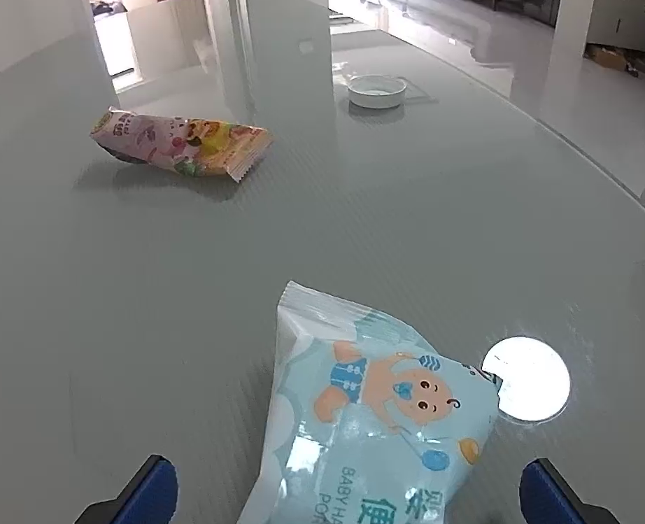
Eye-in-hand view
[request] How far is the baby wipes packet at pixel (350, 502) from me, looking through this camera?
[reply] That's 0.077 metres.
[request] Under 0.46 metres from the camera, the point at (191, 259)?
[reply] Yep
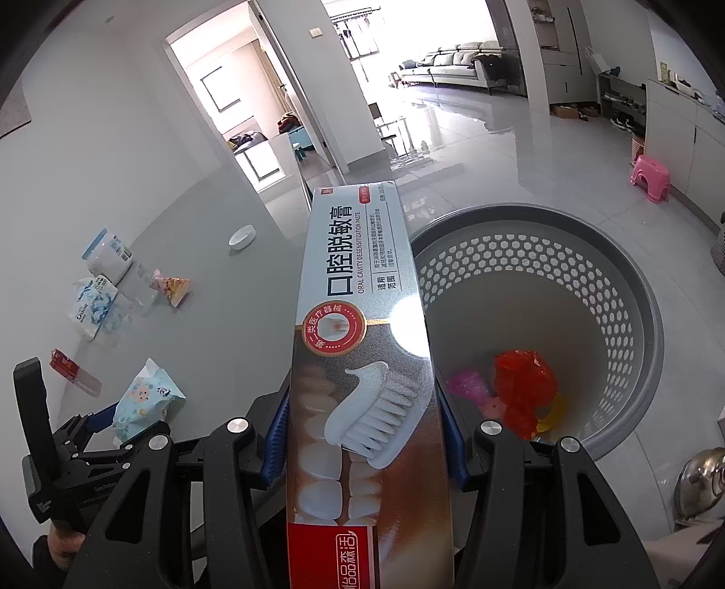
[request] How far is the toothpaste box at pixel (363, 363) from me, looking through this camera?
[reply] That's 0.098 metres.
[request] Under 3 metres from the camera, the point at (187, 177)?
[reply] Yep
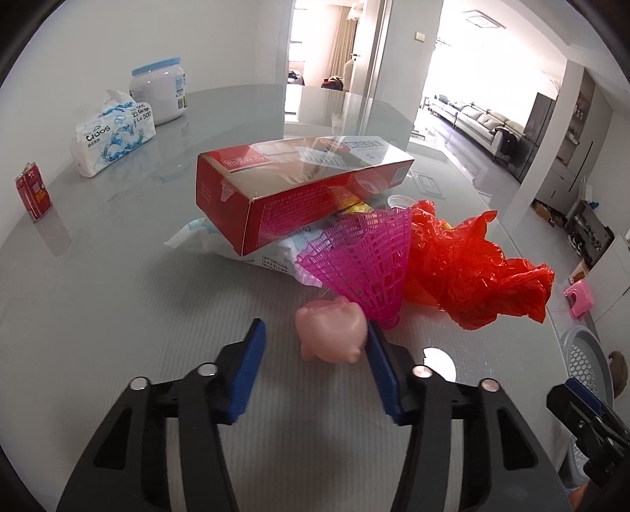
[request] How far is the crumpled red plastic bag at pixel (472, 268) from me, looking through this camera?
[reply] That's 0.101 metres.
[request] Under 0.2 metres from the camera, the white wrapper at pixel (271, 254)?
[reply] Yep
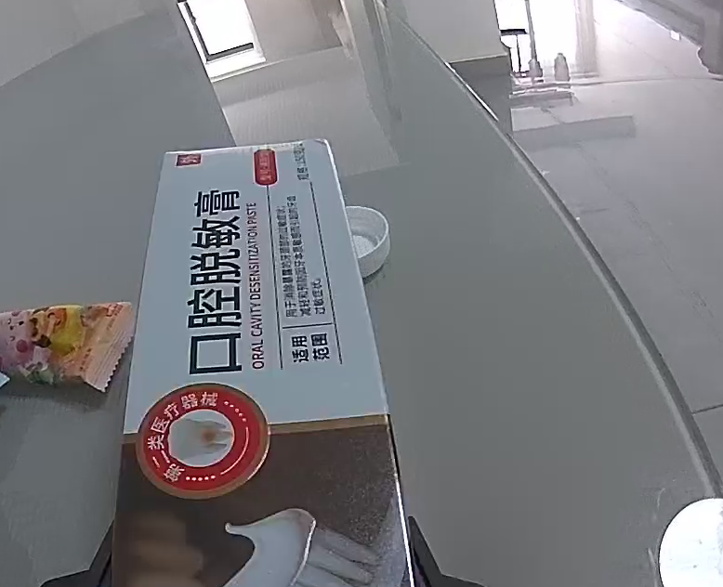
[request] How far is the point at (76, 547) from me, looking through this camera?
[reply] That's 0.159 metres.
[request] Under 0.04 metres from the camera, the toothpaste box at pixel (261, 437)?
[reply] Nope
